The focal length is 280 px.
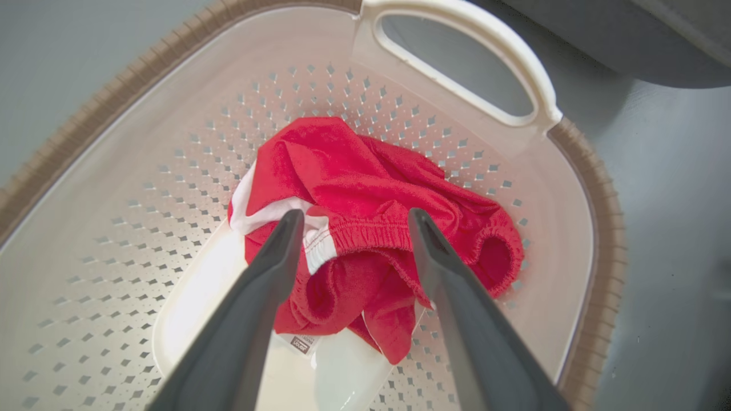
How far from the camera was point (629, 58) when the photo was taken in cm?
26.1

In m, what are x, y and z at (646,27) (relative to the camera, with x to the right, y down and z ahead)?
(0.237, -0.147, 0.218)

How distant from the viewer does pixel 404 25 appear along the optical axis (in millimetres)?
317

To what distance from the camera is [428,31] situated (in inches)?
12.53

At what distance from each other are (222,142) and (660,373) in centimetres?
45.8

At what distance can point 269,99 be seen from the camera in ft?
0.640

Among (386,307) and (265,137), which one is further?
(265,137)

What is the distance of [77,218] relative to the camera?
0.435ft

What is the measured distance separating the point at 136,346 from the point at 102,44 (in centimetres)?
31.5

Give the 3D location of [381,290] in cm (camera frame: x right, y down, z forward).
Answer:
(1.1, 6.4, 19.4)

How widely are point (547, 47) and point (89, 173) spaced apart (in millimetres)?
434

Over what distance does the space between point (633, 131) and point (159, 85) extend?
0.454 m

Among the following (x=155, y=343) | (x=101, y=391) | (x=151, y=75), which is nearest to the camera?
(x=151, y=75)

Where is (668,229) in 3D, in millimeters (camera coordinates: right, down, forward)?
(336, 33, 292)

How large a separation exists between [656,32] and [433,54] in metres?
0.195

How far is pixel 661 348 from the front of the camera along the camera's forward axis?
0.867 ft

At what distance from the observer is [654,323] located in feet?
0.883

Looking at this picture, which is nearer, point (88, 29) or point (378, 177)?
point (378, 177)

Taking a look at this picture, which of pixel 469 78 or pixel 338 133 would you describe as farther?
pixel 469 78

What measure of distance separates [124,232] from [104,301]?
47 millimetres

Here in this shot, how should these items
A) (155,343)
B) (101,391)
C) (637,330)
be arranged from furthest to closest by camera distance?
(637,330), (155,343), (101,391)

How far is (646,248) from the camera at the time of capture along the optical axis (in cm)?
28.5

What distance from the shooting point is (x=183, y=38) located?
0.131 metres
